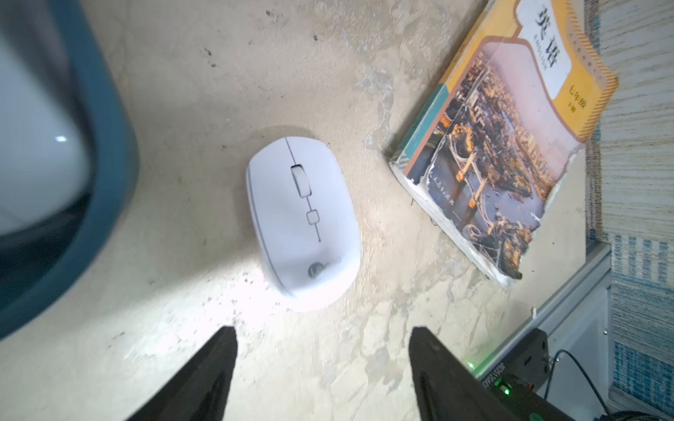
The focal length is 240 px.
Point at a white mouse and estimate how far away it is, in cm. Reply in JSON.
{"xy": [303, 222], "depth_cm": 12.5}
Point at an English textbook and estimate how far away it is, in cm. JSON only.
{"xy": [511, 146], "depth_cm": 21.3}
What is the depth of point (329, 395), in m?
0.174
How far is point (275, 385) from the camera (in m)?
0.155
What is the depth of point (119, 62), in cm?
10.3
